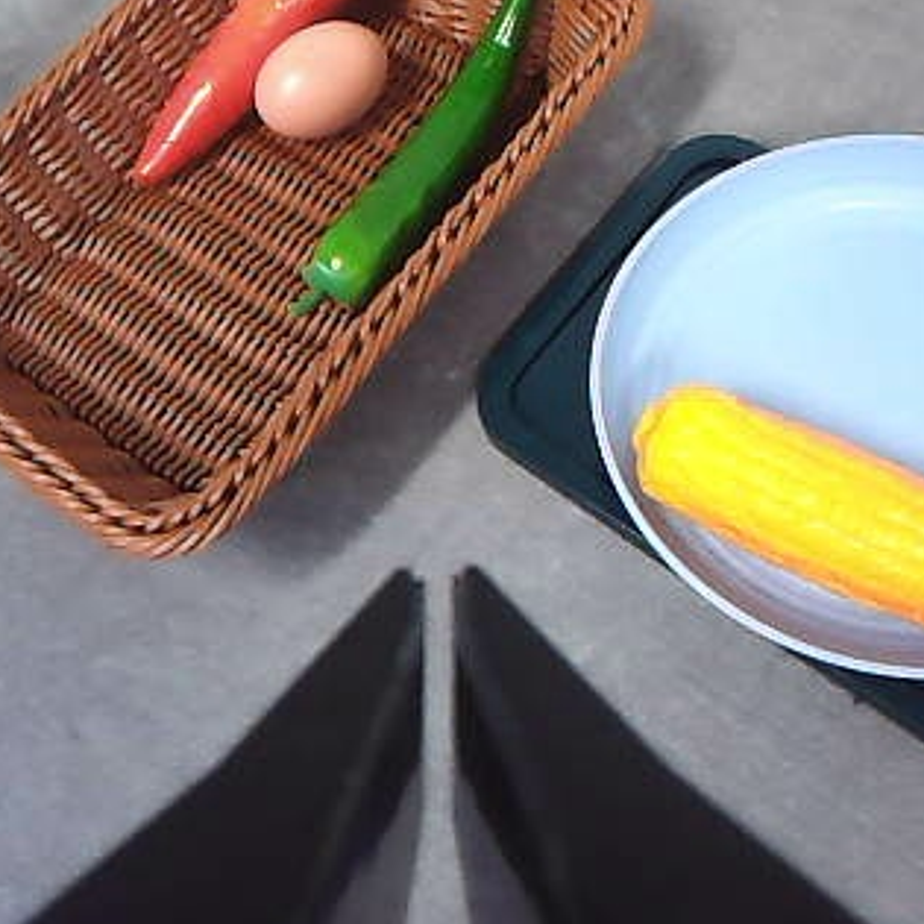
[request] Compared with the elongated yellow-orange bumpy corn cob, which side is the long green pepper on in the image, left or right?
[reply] left
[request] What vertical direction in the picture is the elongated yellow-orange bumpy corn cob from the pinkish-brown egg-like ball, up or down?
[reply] down
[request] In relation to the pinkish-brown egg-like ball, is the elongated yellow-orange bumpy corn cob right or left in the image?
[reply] right
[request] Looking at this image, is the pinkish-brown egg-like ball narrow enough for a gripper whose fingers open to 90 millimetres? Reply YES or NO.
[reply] YES
